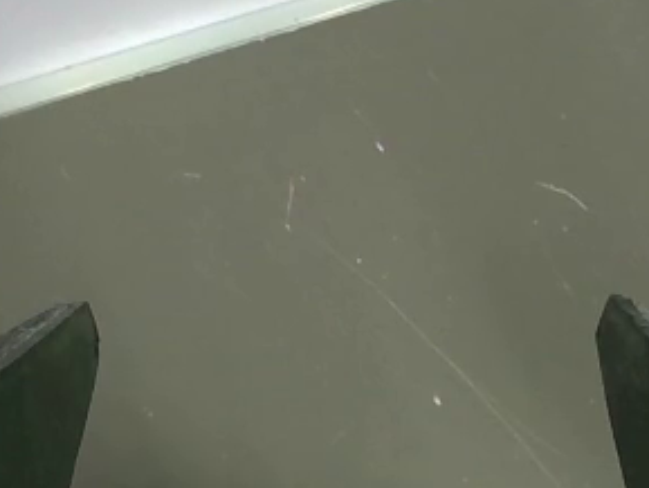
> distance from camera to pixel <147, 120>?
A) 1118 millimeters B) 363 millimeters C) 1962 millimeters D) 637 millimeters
D) 637 millimeters
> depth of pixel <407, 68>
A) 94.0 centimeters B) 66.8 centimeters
B) 66.8 centimeters
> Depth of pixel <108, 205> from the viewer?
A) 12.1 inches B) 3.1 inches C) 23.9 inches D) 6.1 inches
C) 23.9 inches
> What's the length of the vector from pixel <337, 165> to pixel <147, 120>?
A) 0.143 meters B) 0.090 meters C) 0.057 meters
A) 0.143 meters
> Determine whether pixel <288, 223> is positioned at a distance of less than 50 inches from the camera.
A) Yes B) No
A) Yes
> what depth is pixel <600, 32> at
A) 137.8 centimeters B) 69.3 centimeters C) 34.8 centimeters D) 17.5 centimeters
B) 69.3 centimeters
